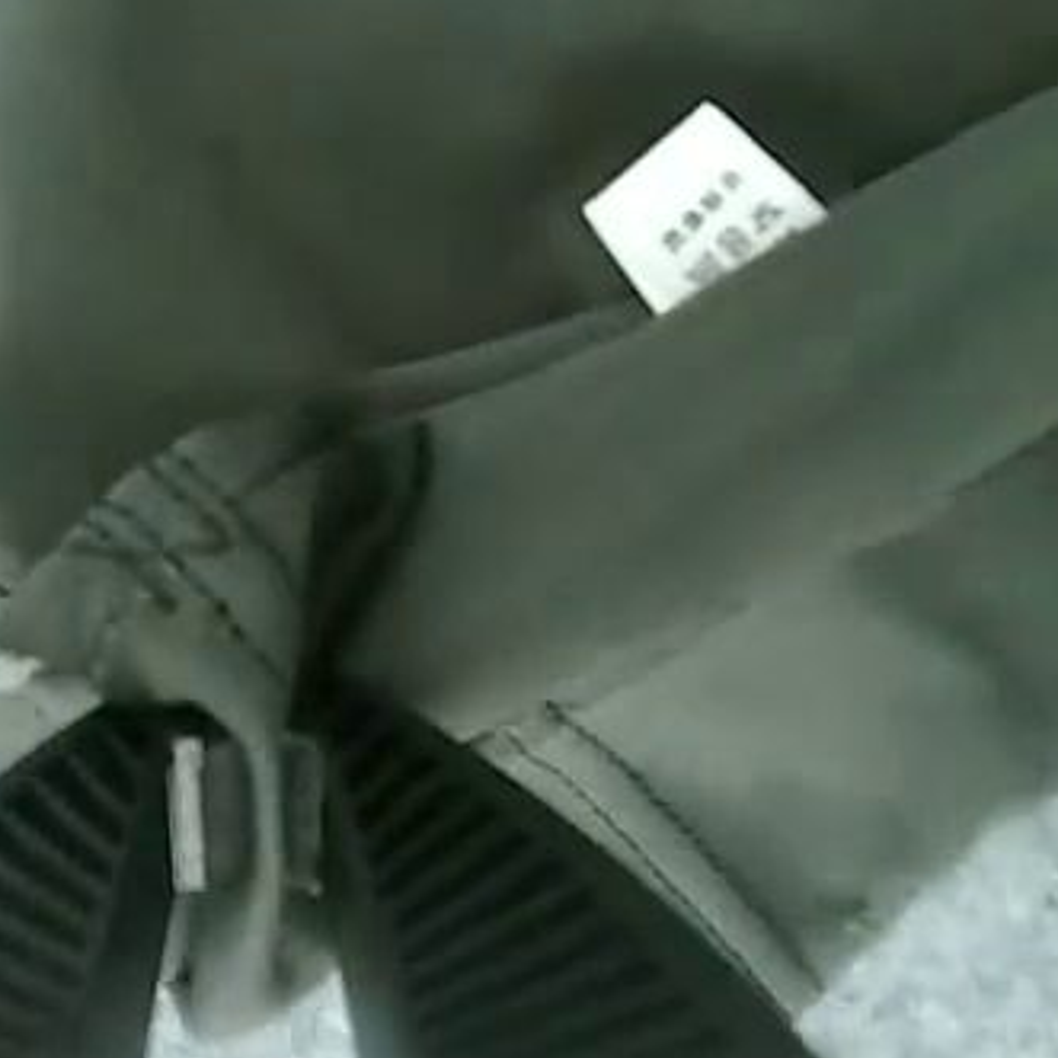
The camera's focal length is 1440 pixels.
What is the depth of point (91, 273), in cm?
14.6
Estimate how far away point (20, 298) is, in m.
0.146
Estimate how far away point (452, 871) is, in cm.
10.2
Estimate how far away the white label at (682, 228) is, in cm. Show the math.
True size: about 1.8 cm
Endpoints: (628, 276), (769, 152)
Apparent size = sqrt((769 - 628)^2 + (276 - 152)^2) = 188 px
Distance = focal length * true size / apparent size = 1440 * 1.8 / 188 = 13.8 cm
